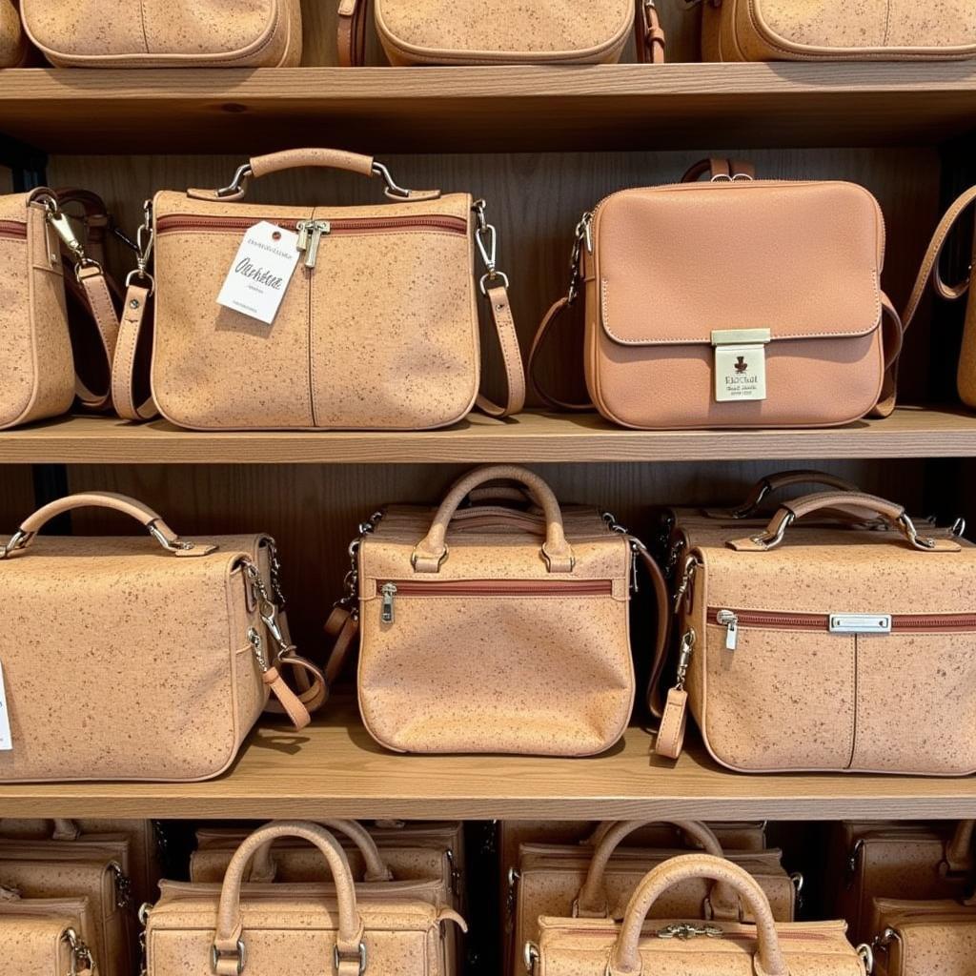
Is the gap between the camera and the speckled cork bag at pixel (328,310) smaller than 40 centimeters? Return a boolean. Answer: false
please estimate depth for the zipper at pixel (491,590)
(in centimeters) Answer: approx. 104 centimeters
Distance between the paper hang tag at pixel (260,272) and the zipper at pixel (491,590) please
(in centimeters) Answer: approx. 30 centimeters
